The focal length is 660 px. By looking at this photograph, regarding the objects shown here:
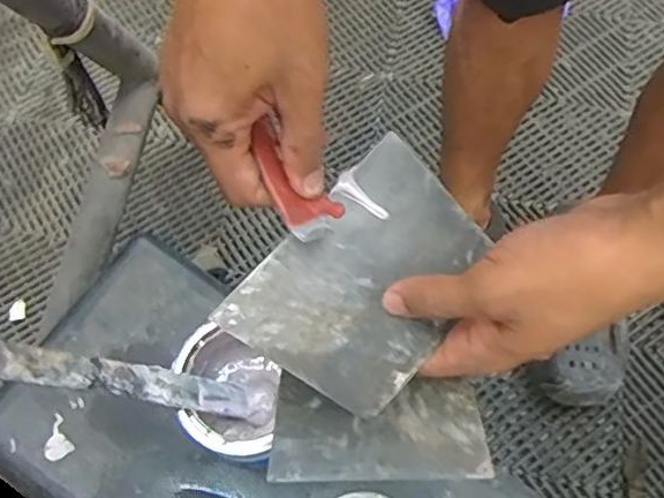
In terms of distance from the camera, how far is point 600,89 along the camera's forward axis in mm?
1127

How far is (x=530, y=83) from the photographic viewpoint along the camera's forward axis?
2.439 ft

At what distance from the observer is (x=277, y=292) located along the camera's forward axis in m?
0.356

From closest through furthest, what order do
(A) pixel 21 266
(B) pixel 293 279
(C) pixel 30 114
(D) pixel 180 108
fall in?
(D) pixel 180 108, (B) pixel 293 279, (A) pixel 21 266, (C) pixel 30 114

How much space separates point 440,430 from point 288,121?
0.589 feet

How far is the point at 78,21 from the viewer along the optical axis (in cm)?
59.4

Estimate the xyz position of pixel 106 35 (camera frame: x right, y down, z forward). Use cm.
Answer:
(-22.3, -21.1, 64.9)

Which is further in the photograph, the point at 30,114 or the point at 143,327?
the point at 30,114

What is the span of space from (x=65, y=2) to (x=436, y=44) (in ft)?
2.466

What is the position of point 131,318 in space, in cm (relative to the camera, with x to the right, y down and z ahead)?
(-19.0, 6.6, 62.4)

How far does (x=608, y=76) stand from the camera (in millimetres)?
1137

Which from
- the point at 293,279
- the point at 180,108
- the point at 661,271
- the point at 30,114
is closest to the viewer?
the point at 661,271

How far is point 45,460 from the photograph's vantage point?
564 millimetres

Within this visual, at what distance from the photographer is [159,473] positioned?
0.572 m

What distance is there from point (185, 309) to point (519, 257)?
1.368 feet

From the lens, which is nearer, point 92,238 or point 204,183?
point 92,238

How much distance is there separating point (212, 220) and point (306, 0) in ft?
2.443

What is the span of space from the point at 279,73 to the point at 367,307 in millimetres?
129

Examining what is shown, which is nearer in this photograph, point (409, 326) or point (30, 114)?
point (409, 326)

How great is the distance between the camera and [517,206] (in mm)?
1050

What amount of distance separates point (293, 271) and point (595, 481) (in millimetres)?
693

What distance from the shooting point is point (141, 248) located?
25.17 inches

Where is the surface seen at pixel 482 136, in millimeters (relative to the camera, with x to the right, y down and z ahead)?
(177, -133, 786)
